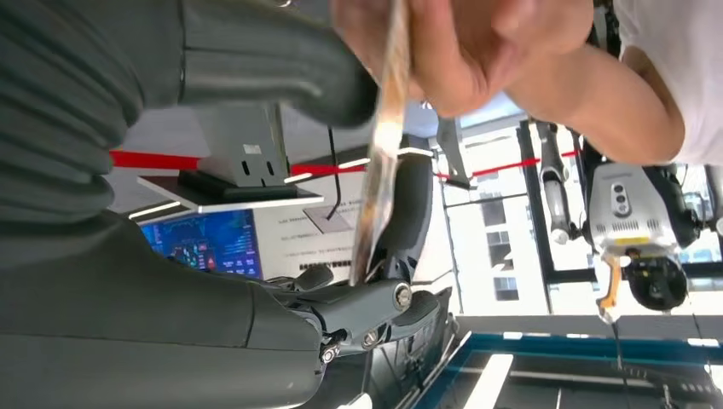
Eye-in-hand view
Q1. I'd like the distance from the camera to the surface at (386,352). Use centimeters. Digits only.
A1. 262.7

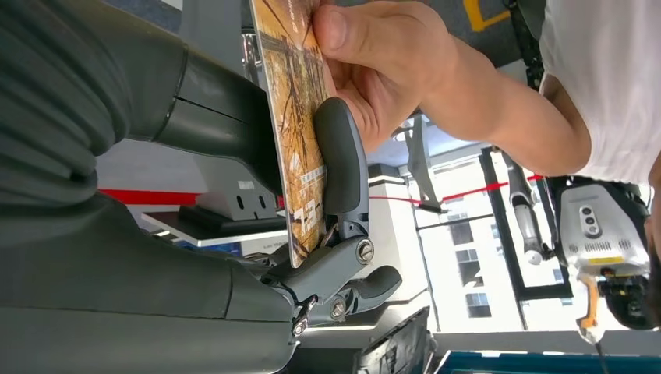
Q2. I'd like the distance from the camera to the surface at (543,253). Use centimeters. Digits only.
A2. 166.9

